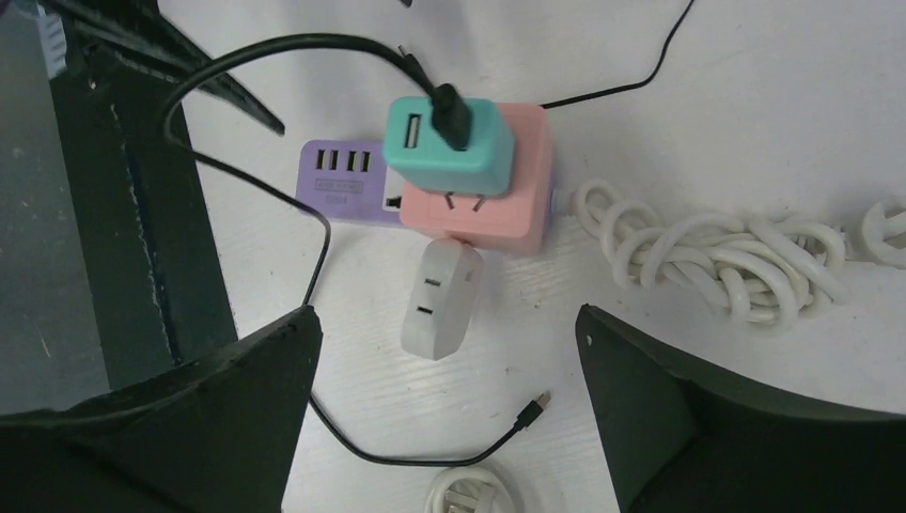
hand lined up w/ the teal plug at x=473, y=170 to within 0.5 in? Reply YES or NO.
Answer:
NO
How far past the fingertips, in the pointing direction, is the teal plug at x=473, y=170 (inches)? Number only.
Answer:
1.5
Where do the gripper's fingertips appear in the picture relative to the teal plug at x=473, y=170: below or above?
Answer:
below
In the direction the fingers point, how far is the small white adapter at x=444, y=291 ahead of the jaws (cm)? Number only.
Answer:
3.5
